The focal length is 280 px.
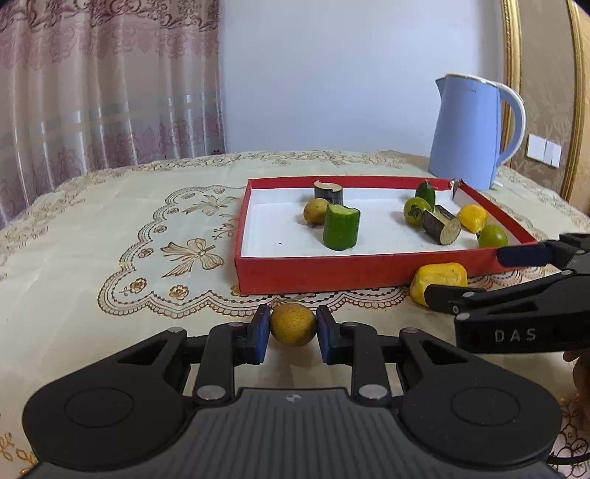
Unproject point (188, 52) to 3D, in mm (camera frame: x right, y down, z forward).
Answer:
(-455, -840, 928)

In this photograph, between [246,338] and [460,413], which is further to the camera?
[246,338]

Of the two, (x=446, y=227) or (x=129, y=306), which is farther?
(x=446, y=227)

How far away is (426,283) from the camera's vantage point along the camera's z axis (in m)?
0.192

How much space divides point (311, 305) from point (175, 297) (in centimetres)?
10.8

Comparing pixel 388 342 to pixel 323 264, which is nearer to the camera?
pixel 388 342

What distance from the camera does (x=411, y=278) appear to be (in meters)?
0.211

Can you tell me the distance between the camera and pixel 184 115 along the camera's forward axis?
1062 millimetres

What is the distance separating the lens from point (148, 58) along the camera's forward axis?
733mm

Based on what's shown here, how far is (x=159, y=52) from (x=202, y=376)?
1.175 metres

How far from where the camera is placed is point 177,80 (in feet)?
3.145

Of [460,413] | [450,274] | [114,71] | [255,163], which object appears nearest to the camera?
[460,413]

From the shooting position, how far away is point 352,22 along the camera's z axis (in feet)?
2.823

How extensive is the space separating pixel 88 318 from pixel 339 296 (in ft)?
0.683

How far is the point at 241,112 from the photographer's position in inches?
47.40

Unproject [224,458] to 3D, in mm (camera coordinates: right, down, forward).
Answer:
(-13, 41, 40)

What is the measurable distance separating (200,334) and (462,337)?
0.159 metres

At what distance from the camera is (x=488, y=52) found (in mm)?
666

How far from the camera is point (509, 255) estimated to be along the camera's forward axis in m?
0.188

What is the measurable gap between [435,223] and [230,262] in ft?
0.705

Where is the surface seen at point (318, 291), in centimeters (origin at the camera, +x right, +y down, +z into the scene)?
(2.0, 3.6, 21.0)

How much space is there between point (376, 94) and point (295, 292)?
3.658 ft

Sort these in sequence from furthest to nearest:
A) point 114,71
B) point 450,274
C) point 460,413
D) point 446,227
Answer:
point 114,71, point 446,227, point 450,274, point 460,413
